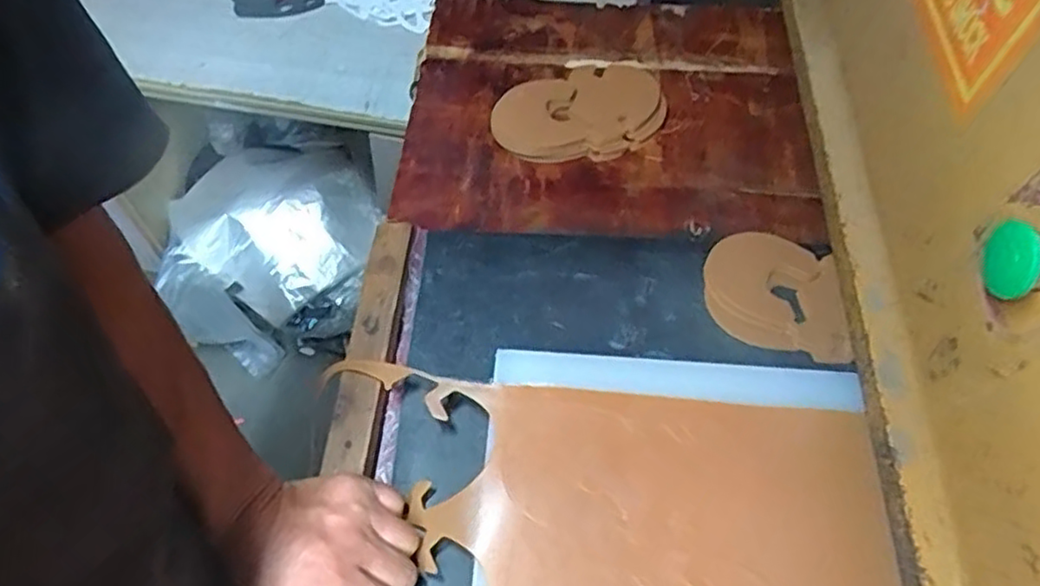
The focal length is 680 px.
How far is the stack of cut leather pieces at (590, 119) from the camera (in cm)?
70.7
